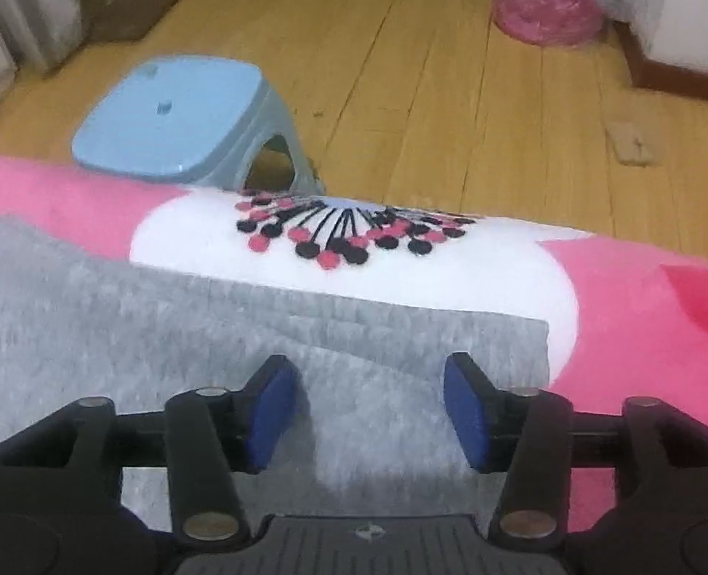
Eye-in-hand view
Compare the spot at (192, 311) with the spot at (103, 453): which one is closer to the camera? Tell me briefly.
Going with the spot at (103, 453).
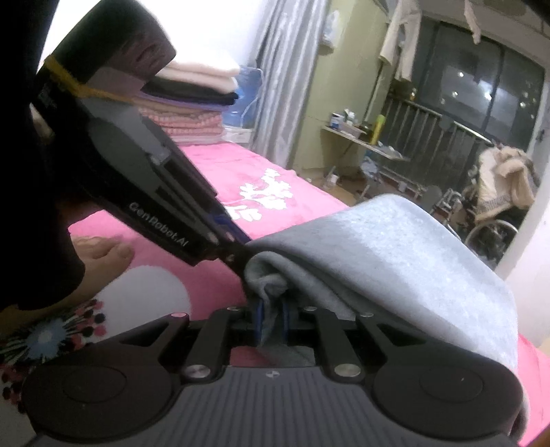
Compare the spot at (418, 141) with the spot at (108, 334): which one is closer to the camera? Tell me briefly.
Going with the spot at (108, 334).
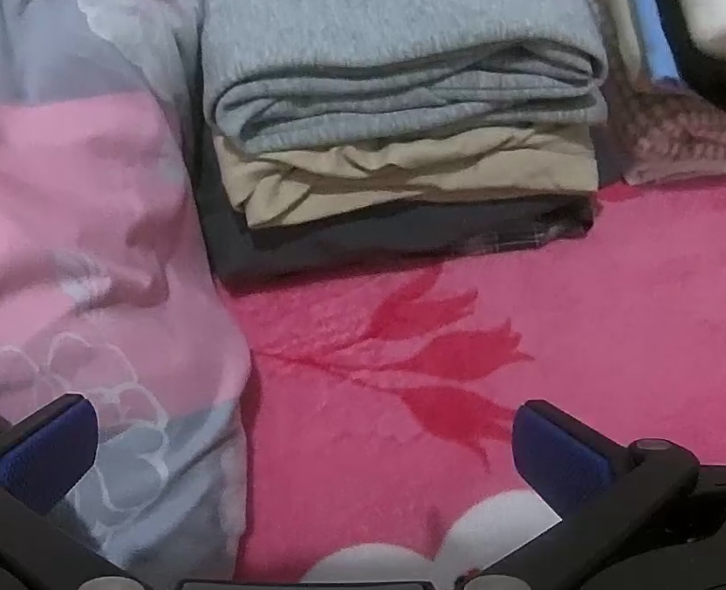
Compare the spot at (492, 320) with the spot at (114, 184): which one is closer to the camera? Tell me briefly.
Going with the spot at (114, 184).
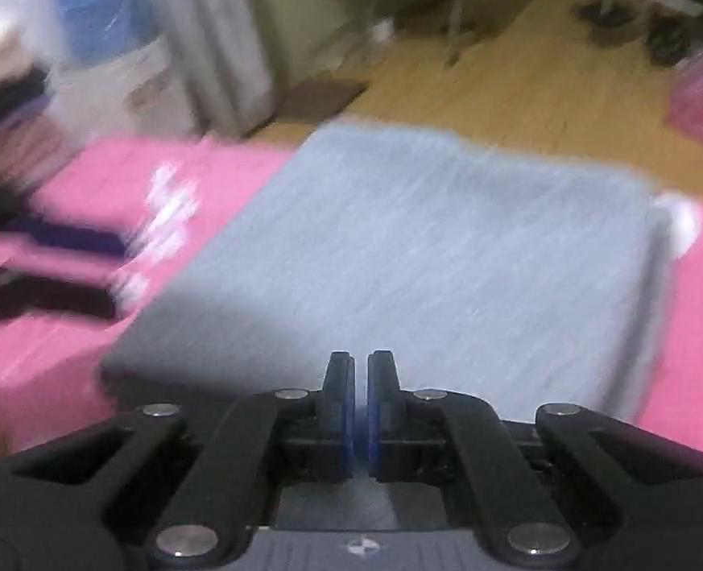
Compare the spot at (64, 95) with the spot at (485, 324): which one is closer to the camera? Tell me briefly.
Going with the spot at (485, 324).
